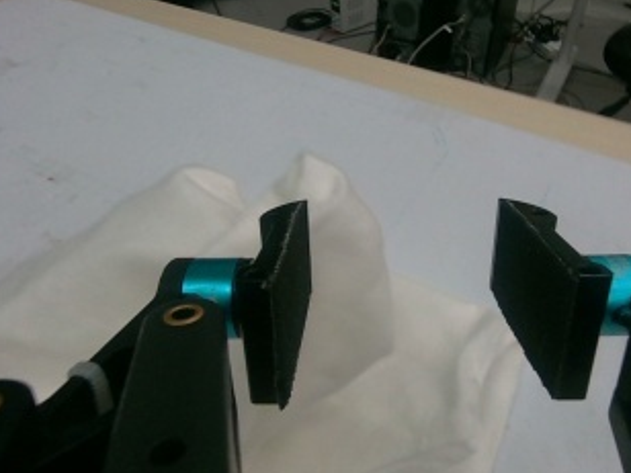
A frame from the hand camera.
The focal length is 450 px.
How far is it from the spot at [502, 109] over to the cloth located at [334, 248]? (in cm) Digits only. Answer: 19.5
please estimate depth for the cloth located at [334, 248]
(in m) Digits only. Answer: 0.250
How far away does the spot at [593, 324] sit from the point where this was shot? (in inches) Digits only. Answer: 3.0
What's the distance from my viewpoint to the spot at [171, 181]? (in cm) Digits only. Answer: 29.9
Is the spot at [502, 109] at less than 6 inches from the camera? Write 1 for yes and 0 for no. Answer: 0
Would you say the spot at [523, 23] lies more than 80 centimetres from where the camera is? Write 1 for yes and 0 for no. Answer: 1
